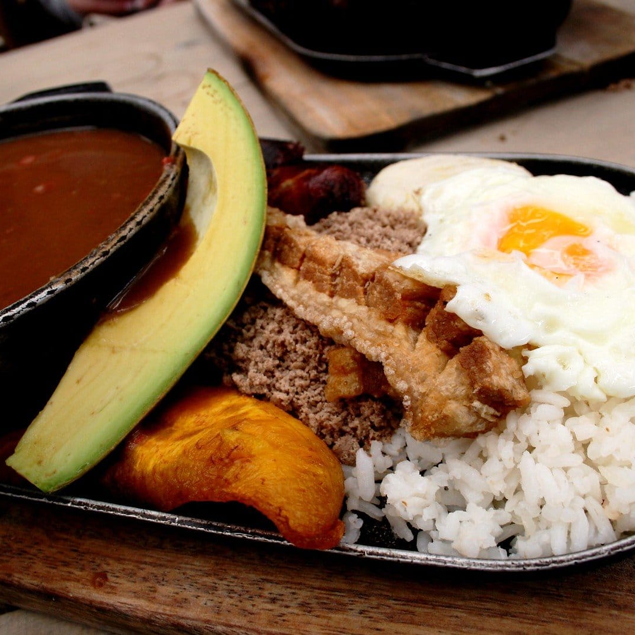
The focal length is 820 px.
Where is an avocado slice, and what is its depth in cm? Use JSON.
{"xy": [169, 310], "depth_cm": 23.7}
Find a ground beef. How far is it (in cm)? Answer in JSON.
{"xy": [299, 346], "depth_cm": 25.1}
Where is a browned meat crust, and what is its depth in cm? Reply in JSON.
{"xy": [392, 328], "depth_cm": 23.2}
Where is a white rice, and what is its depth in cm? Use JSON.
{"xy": [591, 442], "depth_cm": 22.5}
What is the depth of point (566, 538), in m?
0.209
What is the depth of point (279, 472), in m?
0.210
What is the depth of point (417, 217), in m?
0.284
